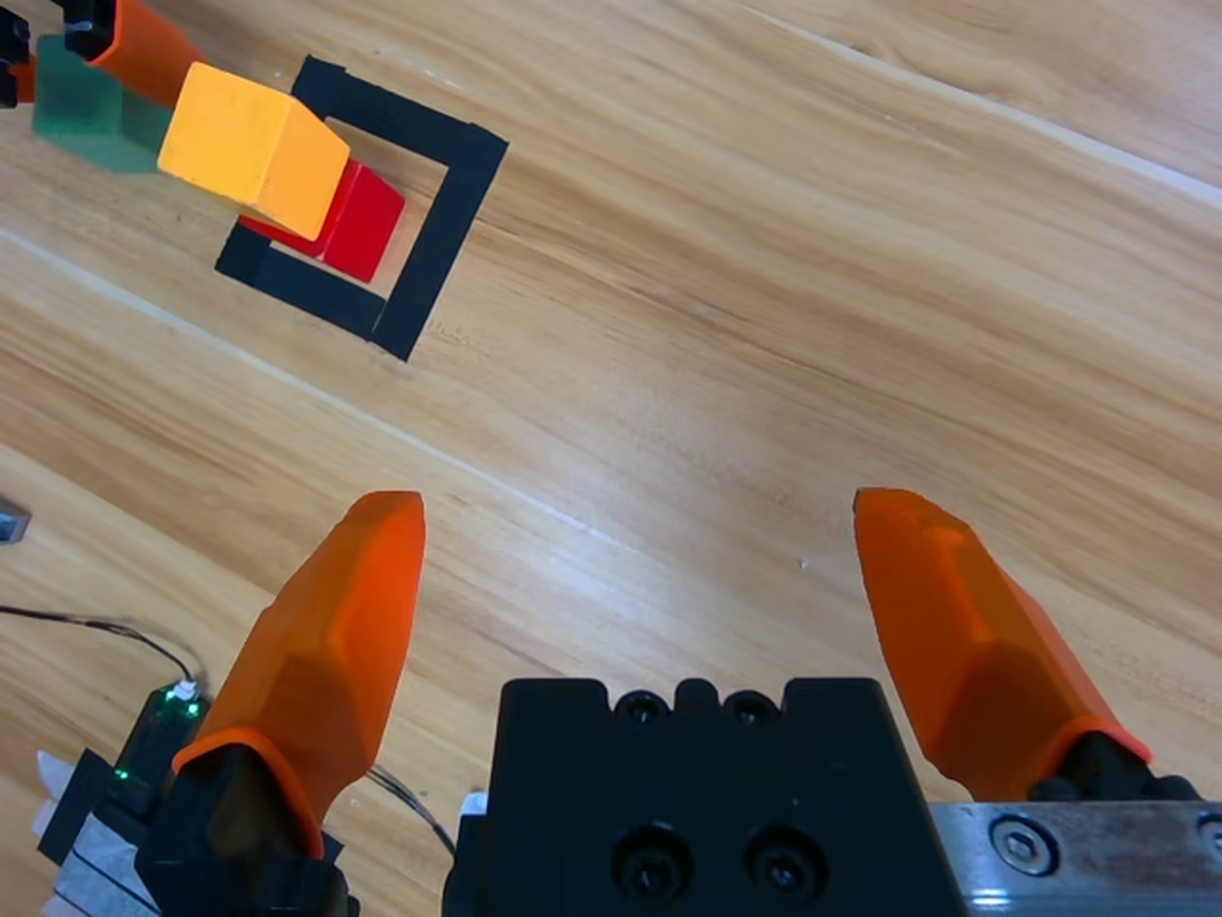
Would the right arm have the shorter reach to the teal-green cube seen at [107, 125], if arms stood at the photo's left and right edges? No.
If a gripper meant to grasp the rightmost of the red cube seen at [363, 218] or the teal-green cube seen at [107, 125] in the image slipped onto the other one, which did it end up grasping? The teal-green cube.
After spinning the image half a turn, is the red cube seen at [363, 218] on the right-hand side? Yes.
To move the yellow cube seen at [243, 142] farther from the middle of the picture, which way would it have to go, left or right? Left.
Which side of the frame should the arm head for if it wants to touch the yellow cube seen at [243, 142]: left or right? Left.
